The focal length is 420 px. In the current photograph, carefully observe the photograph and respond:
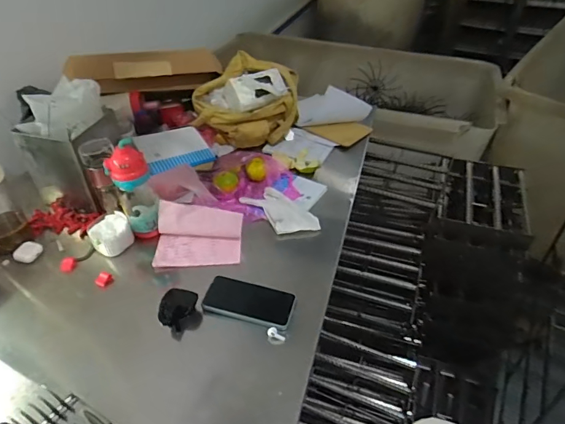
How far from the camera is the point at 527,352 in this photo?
53.27 inches

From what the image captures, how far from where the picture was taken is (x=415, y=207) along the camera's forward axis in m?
1.224

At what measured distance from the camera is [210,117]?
1089 millimetres

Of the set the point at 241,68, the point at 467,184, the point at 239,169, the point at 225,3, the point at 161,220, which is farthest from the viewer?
the point at 225,3

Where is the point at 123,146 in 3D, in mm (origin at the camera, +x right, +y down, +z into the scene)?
(-300, -124, 783)

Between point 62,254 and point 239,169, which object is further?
point 239,169

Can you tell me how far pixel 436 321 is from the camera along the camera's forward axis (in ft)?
4.602

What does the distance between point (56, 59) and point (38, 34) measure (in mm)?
75

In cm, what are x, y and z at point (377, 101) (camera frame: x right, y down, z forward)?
(44.7, -51.9, 194.6)

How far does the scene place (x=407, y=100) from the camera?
2015 mm

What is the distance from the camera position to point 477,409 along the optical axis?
4.525 feet

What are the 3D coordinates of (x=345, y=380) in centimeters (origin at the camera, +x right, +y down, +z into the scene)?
(18.2, 48.8, 120.4)

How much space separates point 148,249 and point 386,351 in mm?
766

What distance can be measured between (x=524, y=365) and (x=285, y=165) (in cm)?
106.6

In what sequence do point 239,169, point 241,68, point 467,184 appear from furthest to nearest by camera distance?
point 467,184, point 241,68, point 239,169

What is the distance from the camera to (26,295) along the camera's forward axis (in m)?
0.856

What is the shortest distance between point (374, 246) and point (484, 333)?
0.516 meters

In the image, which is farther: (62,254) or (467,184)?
(467,184)

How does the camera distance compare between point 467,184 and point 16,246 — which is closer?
point 16,246

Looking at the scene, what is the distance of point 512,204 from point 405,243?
0.370m

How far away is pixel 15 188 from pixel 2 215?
0.506 ft

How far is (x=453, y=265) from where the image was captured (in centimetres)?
127.4

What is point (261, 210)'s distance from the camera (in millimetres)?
930
